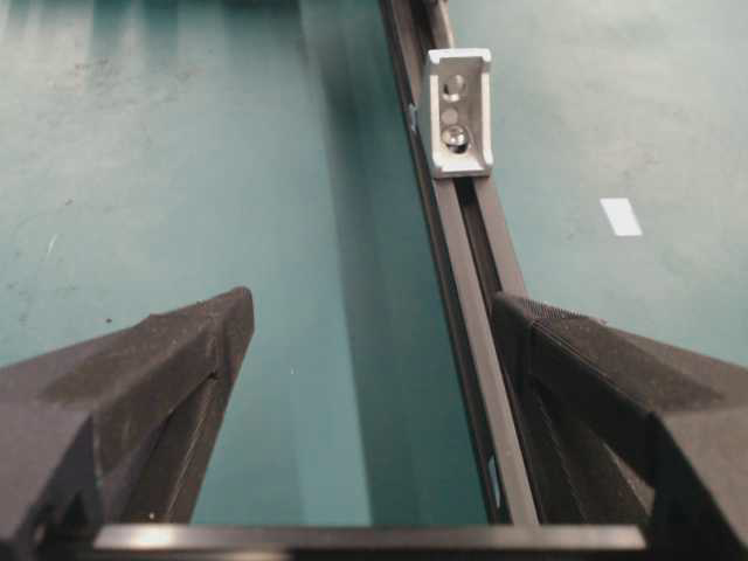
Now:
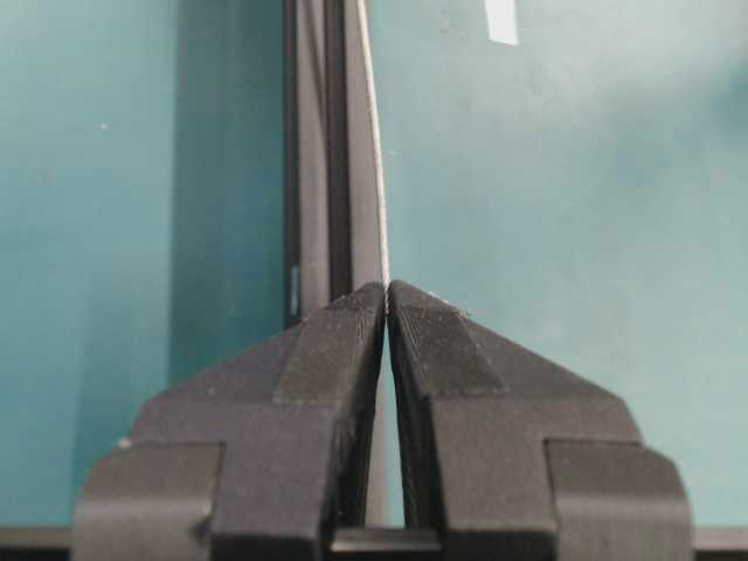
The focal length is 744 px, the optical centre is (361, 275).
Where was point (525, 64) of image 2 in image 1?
[655, 250]
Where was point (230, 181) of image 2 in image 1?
[411, 398]
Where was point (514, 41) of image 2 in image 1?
[639, 232]
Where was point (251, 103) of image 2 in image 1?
[416, 327]
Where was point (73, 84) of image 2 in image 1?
[263, 338]
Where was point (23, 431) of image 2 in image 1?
out of view
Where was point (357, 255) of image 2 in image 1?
hidden
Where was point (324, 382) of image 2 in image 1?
on the gripper
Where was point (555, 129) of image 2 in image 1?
[703, 300]
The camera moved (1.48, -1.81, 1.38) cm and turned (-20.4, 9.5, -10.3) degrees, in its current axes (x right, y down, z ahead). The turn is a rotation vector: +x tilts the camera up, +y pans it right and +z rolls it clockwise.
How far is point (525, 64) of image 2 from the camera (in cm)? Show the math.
Same point in image 1: (655, 250)
Lens distortion: small
With the camera's turn undone = (655, 250) rotated by (20.4, -9.5, 10.3) degrees = (557, 24)
Disparity in y = 24 − 64 = -40 px
Pixels from centre = 24 − 275 = -251 px
Depth = (focal length × move down − pixels from centre × move ahead) ÷ disparity = (744 × (-1.81) − (-251) × 1.38) ÷ (-40) = (-1346.64 − (-346.38)) ÷ (-40) = -1000.26 ÷ (-40) = 25.0 cm
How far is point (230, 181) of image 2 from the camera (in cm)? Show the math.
Same point in image 1: (411, 398)
Lens distortion: small
With the camera's turn undone = (411, 398) rotated by (20.4, -9.5, 10.3) degrees = (288, 127)
Disparity in x = 288 − 230 = 58 px
Pixels from centre = 288 − 361 = -73 px
Depth = (focal length × move right − pixels from centre × move ahead) ÷ disparity = (744 × 1.48 − (-73) × 1.38) ÷ 58 = (1101.12 − (-100.74)) ÷ 58 = 1201.86 ÷ 58 = 20.7 cm
